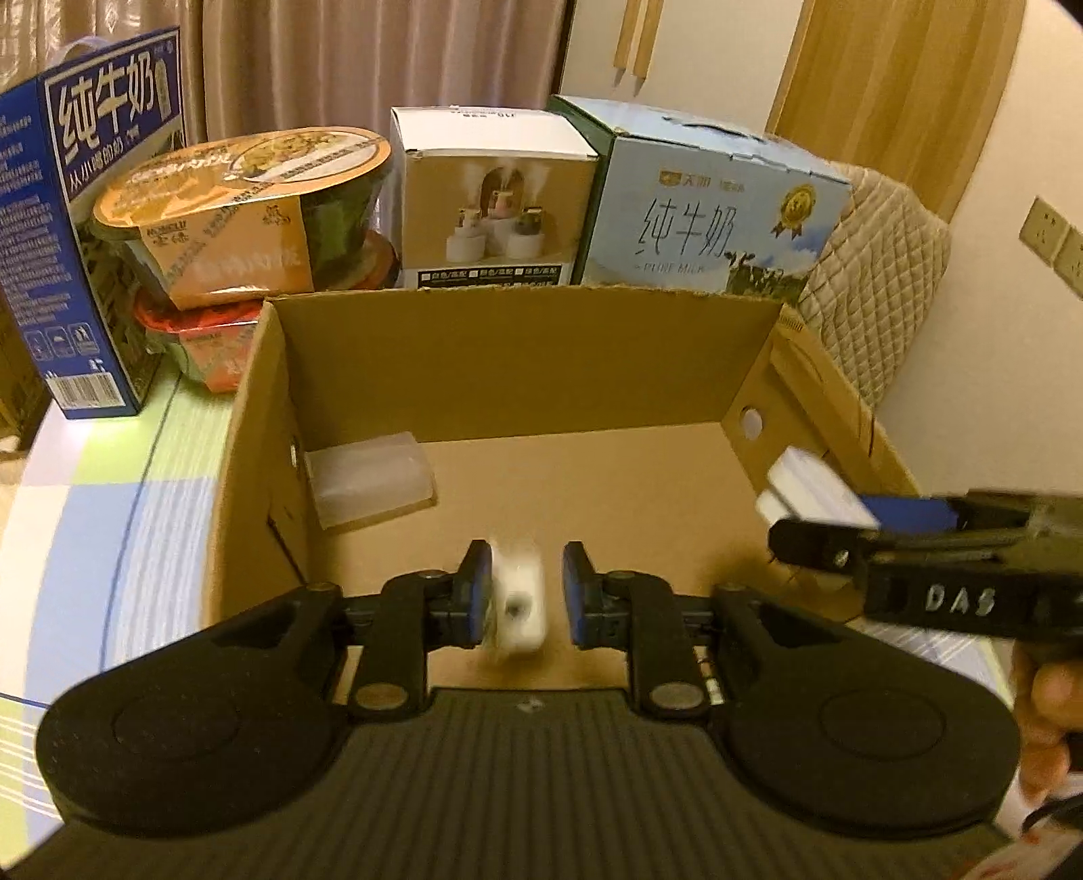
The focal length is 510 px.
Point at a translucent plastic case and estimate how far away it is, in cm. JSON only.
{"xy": [369, 485], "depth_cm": 29.0}
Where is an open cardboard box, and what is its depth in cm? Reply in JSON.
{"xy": [528, 359], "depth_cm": 30.2}
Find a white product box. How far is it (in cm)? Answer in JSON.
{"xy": [495, 197], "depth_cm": 30.5}
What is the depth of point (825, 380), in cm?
27.8
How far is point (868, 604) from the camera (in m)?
0.113
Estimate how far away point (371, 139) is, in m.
0.286
